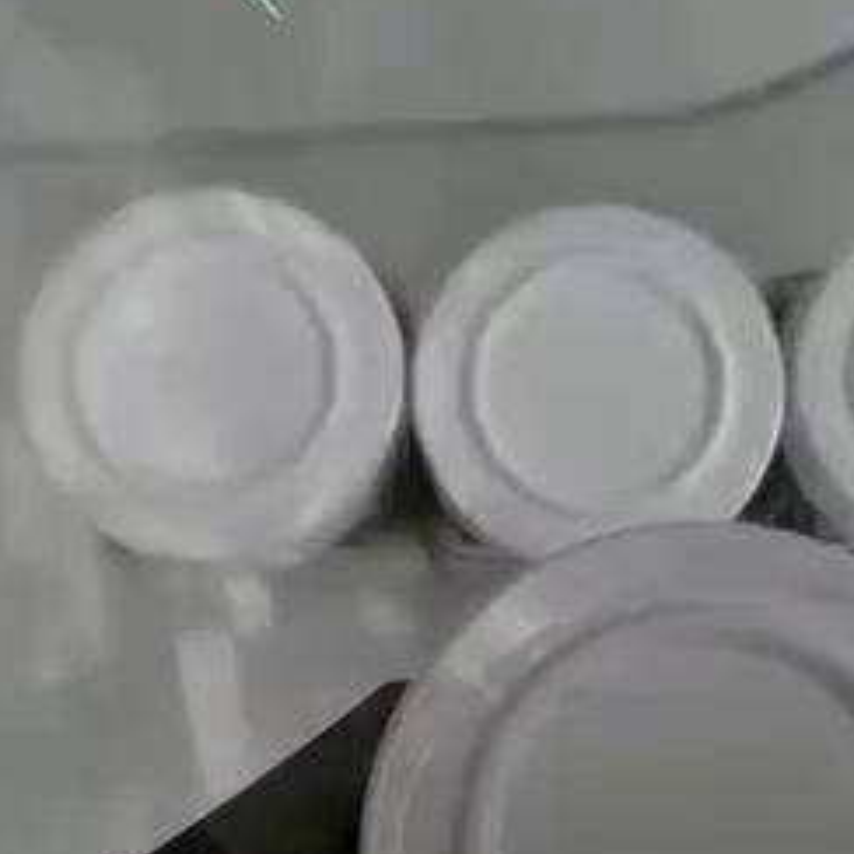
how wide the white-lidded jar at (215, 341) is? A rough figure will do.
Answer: 44 mm
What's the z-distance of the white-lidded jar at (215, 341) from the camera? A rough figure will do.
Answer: 133 mm
